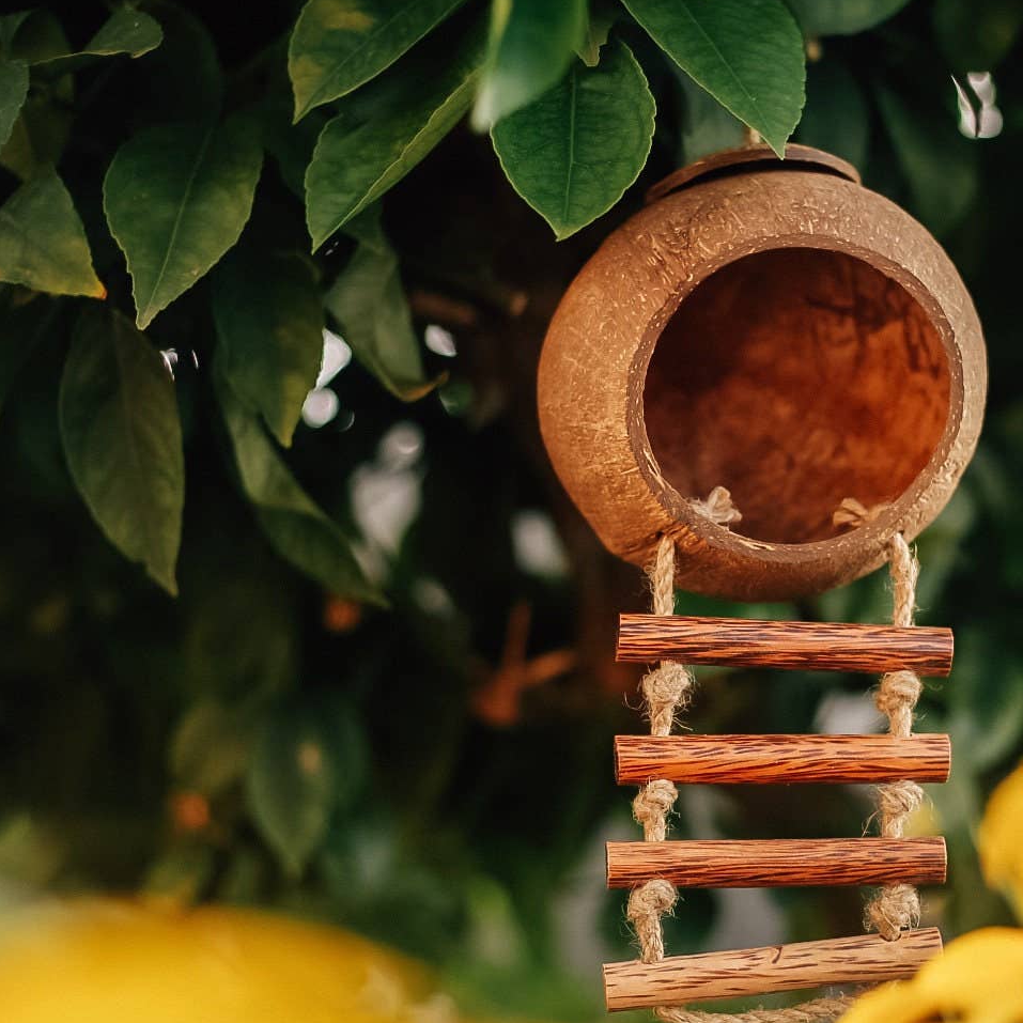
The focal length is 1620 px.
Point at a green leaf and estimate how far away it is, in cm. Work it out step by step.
Pixel: (125, 438)
Edges: (94, 309), (170, 592)
Size in pixels = sqrt((170 - 94)^2 + (592 - 309)^2) = 293 px
True size ≈ 8.7 cm
Distance from the camera = focal length * true size / size in pixels = 1620 * 8.7 / 293 = 48.1 cm
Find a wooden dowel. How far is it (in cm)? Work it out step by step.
Pixel: (765, 967)
Edges: (605, 989), (938, 947)
Size in pixels = sqrt((938 - 605)^2 + (989 - 947)^2) = 336 px
True size ≈ 9.1 cm
Distance from the camera = focal length * true size / size in pixels = 1620 * 9.1 / 336 = 43.9 cm
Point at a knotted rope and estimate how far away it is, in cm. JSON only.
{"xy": [663, 793], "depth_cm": 44.9}
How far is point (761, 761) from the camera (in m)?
0.45
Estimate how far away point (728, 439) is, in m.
0.54
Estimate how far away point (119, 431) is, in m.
0.48
